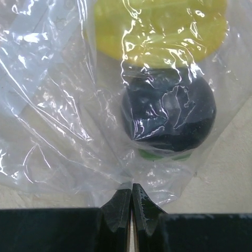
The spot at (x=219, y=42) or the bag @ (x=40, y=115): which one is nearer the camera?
spot at (x=219, y=42)
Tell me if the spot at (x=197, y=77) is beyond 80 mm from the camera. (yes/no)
yes
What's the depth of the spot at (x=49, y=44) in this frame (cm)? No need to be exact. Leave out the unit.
18
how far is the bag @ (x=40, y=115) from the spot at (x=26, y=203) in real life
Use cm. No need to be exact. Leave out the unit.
7
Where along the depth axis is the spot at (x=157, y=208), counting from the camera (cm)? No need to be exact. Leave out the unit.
9
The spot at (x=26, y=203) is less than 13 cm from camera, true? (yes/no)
no
